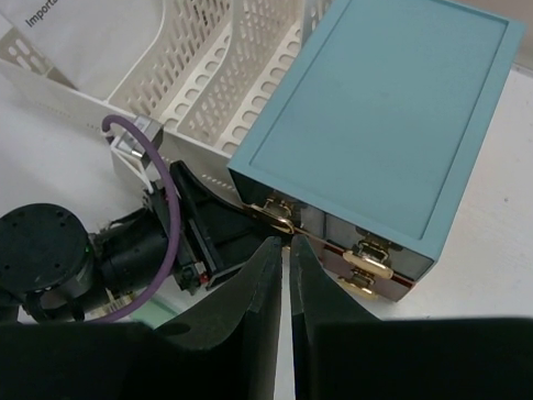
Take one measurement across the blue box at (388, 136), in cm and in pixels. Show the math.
Physical size ≈ 15.9 cm
Endpoints: (273, 93), (472, 168)
Size in the image = √((472 − 273)² + (168 − 93)²) = 213 px
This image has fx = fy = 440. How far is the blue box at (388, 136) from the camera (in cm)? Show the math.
Distance from the camera = focal length × physical size / size in the image = 440 × 15.9 / 213 = 32.8 cm
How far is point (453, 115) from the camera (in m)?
0.33
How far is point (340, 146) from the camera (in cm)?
32.3
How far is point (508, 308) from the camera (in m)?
0.41
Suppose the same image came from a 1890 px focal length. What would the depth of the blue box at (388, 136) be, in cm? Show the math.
Distance from the camera = focal length × physical size / size in the image = 1890 × 15.9 / 213 = 141.1 cm
